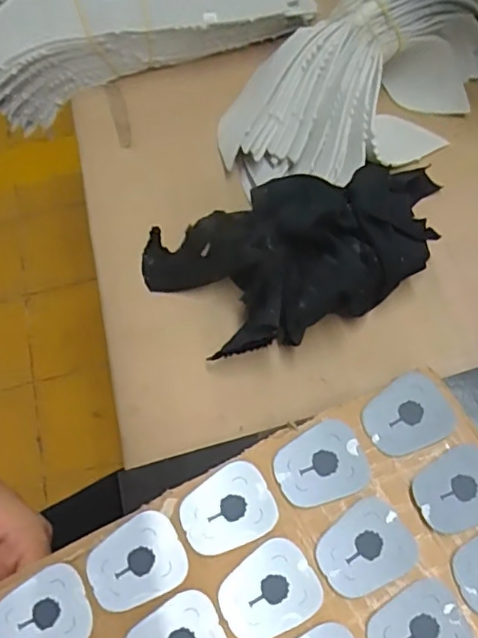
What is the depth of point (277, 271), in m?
0.266
